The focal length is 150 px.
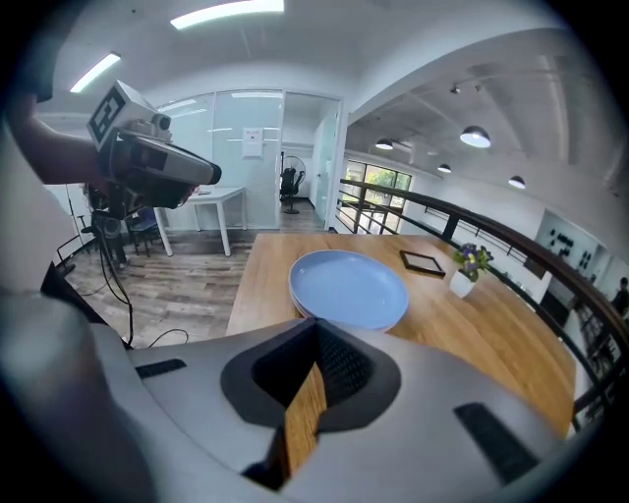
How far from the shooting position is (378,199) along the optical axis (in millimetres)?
5244

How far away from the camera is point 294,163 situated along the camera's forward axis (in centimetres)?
412.9

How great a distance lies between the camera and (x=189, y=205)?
2119 millimetres

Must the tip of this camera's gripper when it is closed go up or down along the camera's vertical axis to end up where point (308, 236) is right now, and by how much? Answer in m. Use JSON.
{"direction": "up", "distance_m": 0.104}

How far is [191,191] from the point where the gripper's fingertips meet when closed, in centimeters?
21.3

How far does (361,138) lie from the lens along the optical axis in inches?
150.65

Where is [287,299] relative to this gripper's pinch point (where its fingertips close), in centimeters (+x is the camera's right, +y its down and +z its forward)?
(-5.4, 5.3, 19.5)

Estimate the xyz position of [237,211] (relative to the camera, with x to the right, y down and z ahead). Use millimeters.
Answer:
(-1403, -668, 2427)

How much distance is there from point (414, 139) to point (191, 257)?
21.124ft

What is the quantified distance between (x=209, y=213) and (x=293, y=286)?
2.817 metres

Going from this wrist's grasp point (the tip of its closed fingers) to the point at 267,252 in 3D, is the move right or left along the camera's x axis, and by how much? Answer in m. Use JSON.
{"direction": "left", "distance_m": 0.146}

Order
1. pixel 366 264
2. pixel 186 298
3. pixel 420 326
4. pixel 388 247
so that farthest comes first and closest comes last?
pixel 186 298 → pixel 388 247 → pixel 366 264 → pixel 420 326

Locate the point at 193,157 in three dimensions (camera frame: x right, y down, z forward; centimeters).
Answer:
(-11.7, -8.7, 10.4)

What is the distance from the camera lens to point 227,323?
964 millimetres

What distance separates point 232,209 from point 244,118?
1.521 m

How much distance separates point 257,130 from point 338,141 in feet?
4.301

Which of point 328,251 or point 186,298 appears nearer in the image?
point 328,251

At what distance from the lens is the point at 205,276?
1380 mm

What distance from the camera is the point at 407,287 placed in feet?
1.171

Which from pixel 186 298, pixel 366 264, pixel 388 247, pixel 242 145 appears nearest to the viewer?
pixel 366 264

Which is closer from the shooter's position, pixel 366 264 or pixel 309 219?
pixel 366 264

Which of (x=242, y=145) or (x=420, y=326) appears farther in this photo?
(x=242, y=145)

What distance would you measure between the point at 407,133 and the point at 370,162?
1.612m

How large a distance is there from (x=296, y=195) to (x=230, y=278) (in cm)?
415.9

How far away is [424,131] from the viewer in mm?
3234

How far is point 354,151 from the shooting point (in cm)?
408.7

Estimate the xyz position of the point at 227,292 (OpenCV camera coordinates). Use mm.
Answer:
(-829, 404, 1243)
